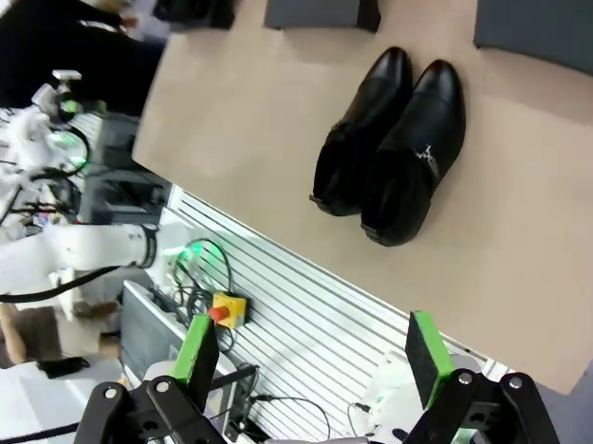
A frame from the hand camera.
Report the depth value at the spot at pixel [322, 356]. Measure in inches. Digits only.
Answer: 27.7
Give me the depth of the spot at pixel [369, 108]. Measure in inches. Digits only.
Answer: 17.6
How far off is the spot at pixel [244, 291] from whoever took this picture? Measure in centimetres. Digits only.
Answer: 85.0
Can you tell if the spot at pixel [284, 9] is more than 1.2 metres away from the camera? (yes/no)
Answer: no
